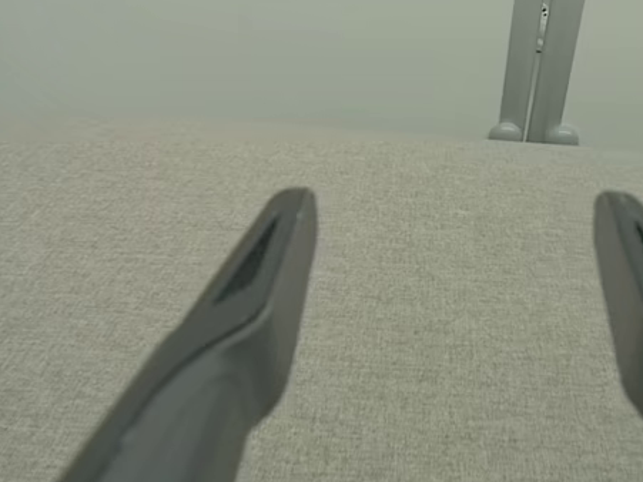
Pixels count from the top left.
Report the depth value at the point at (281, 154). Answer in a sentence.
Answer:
The camera's distance to the point at (281, 154) comes out to 43.7 centimeters.
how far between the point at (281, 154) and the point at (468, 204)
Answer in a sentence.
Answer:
Going straight from the point at (281, 154) to the point at (468, 204) covers 12.5 centimeters.
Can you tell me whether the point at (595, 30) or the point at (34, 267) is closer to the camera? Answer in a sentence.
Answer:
Of the point at (595, 30) and the point at (34, 267), the one in front from the camera's view is the point at (34, 267).
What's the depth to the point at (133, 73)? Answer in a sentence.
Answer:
In camera coordinates, the point at (133, 73) has a depth of 80.2 centimeters.
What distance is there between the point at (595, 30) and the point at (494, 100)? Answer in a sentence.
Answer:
Taking depth into account, the point at (595, 30) and the point at (494, 100) are 13.6 centimeters apart.
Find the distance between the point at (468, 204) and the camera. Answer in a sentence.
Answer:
Looking through the camera, the point at (468, 204) is about 37.9 centimeters away.
